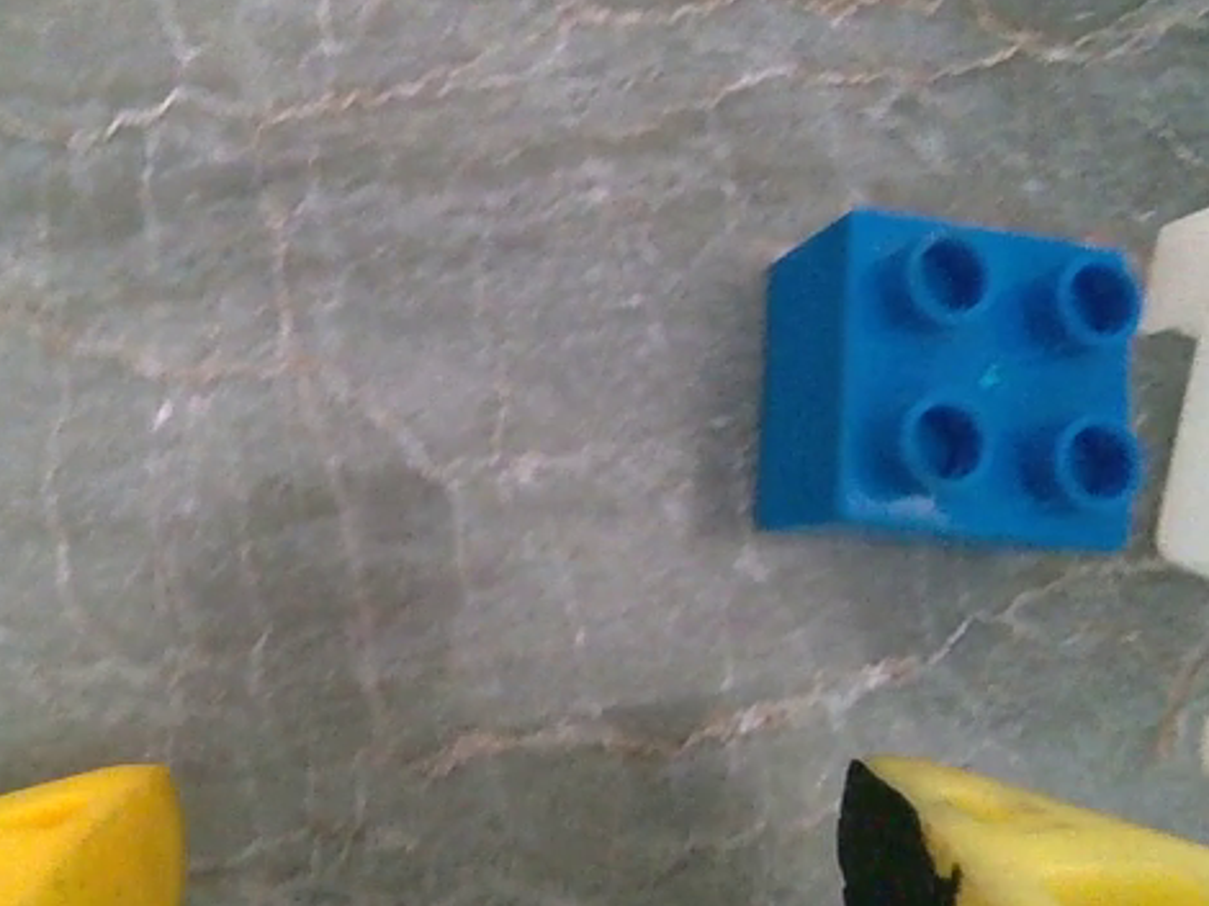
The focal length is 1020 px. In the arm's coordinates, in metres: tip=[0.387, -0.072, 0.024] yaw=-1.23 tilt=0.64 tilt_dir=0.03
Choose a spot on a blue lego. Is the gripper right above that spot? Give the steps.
Blue lego: at (947, 361)
Spot straight below the gripper: (475, 791)
Gap right in the image: about 0.044 m
Gap up in the image: about 0.042 m
Image right, in the arm's axes = (cos(yaw), sin(yaw)) = (cos(-1.23), sin(-1.23)) = (0.334, -0.942)
Image up, in the arm's axes = (-sin(yaw), cos(yaw)) = (0.942, 0.334)
Move = gap right * image right + gap up * image up = 0.044 * (0.334, -0.942) + 0.042 * (0.942, 0.334) = (0.054, -0.027) m
New position = tip + move = (0.387, -0.072) + (0.054, -0.027) = (0.441, -0.099) m
Distance to move = sqrt(0.054^2 + (-0.027)^2) = 0.060 m
Lined up (within 0.02 m)? 0.060 >= 0.02, so no
